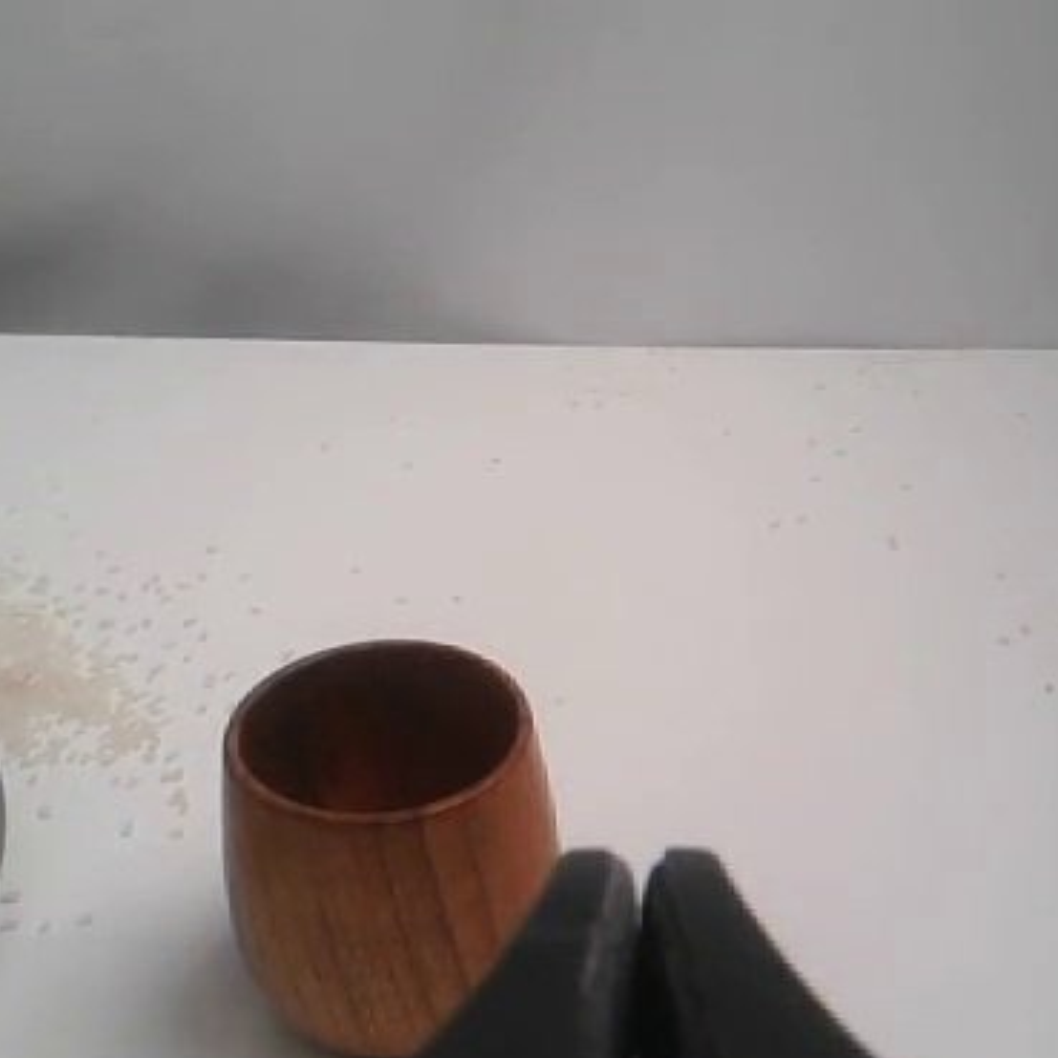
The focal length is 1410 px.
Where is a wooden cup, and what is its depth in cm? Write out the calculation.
Location: (385, 787)
Endpoints: (389, 643), (389, 1056)
Span in pixels = 1056 − 643 = 413 px
True span ≈ 9.7 cm
Distance from the camera = focal length × true span / span in pixels = 1410 × 9.7 / 413 = 33.1 cm
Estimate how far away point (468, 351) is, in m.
0.682
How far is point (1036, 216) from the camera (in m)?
0.679
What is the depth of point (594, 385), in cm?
65.2
